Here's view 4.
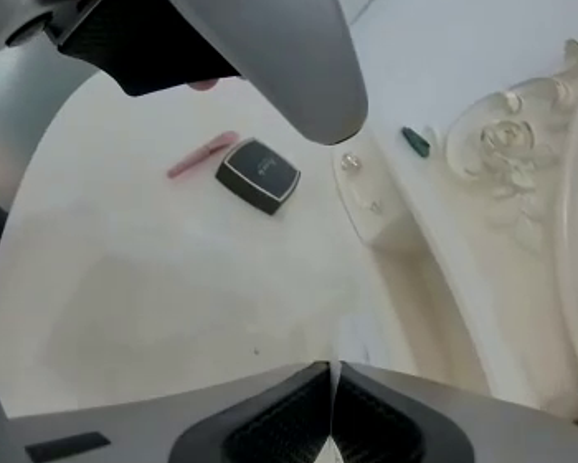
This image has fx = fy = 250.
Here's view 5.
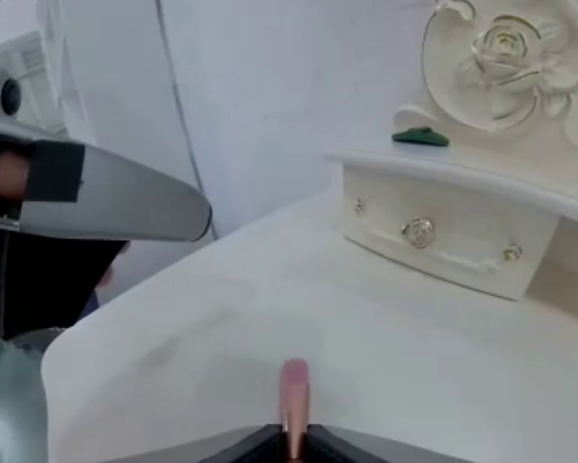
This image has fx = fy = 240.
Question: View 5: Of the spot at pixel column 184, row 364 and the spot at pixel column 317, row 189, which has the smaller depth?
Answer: the spot at pixel column 184, row 364

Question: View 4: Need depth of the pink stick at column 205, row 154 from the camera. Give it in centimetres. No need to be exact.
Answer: 23 cm

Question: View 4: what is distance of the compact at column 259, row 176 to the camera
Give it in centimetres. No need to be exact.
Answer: 22 cm

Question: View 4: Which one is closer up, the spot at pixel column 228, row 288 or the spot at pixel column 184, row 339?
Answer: the spot at pixel column 184, row 339

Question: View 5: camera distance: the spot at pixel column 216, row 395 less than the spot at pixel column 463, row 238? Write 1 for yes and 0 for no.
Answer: 1

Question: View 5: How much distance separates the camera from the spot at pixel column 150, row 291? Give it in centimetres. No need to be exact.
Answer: 23 cm

